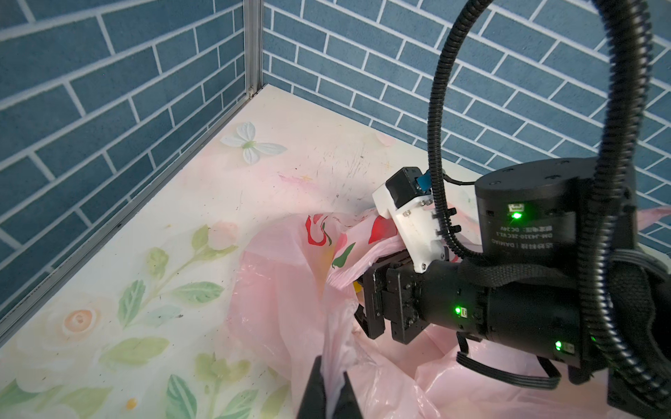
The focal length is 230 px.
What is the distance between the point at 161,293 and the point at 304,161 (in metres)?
0.309

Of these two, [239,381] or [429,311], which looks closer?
[429,311]

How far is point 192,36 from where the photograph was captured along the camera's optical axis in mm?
382

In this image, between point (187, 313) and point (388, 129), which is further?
point (388, 129)

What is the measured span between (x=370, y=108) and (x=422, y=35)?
16.9 centimetres

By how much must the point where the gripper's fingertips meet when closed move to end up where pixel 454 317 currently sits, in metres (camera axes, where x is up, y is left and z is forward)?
(-0.010, -0.095, 0.079)

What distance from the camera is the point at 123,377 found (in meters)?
0.226

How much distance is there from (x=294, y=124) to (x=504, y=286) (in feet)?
1.590

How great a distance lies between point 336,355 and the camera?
87 millimetres

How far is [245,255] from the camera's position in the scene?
0.315m

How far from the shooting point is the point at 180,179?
0.366m

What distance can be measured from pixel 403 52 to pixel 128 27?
466 millimetres

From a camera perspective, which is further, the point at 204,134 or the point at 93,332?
the point at 204,134

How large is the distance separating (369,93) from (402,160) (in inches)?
7.00

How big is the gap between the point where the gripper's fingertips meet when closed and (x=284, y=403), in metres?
0.196

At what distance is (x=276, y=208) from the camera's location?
38.2cm

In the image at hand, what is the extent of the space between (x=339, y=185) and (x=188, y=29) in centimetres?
33.4

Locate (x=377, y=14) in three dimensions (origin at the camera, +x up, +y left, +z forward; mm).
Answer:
(396, -100, 463)

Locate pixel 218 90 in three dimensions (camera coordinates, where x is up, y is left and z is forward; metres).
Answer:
(0.277, 0.231, 0.500)

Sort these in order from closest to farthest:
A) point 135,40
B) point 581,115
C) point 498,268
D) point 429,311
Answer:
point 498,268 < point 429,311 < point 135,40 < point 581,115

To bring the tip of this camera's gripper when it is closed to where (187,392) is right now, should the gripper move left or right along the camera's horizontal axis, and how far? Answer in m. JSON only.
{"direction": "left", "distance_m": 0.136}

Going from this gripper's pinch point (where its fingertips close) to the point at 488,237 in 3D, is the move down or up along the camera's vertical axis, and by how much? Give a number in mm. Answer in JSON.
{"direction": "up", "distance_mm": 46}

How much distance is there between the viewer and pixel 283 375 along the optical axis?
25.6 centimetres

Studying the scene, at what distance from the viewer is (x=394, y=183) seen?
0.715 ft

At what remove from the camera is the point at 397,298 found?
0.651 feet

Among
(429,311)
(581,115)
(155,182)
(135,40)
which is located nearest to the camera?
(429,311)

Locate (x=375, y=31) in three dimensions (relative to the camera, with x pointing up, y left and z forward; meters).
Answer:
(0.380, -0.100, 0.482)
